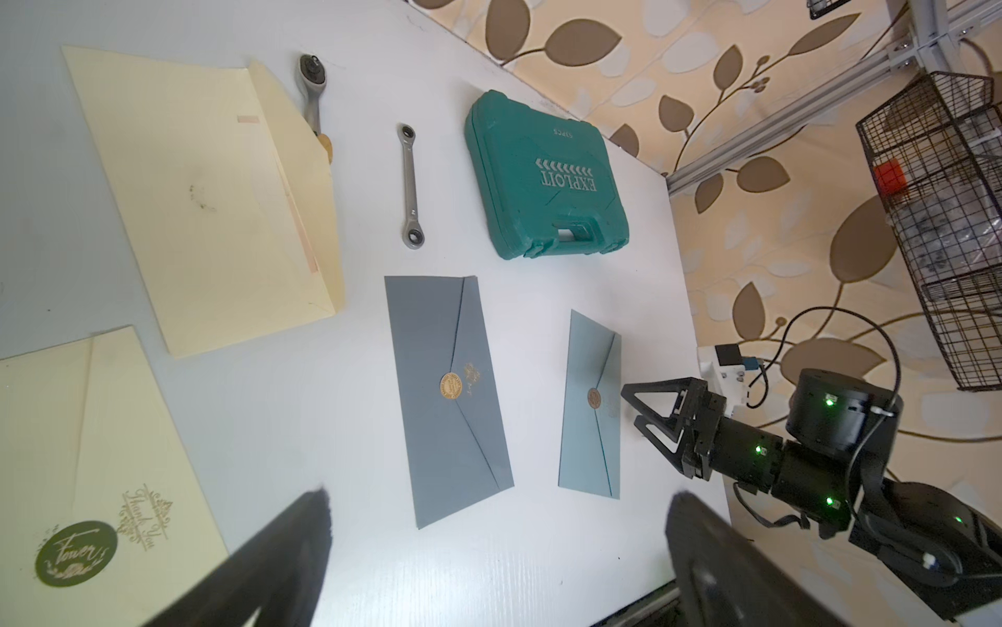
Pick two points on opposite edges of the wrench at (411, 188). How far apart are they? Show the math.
Physical span ~ 14.4 cm
Edges: (408, 125), (414, 249)
Apparent span = sqrt((414 - 408)**2 + (249 - 125)**2) = 124 px
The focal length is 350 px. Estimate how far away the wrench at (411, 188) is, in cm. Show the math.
Distance = focal length * physical span / apparent span = 350 * 14.4 / 124 = 40.6 cm
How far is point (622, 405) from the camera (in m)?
0.514
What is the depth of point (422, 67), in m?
0.443
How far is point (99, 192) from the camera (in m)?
0.241
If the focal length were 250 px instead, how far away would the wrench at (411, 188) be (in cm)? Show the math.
Distance = focal length * physical span / apparent span = 250 * 14.4 / 124 = 29.0 cm
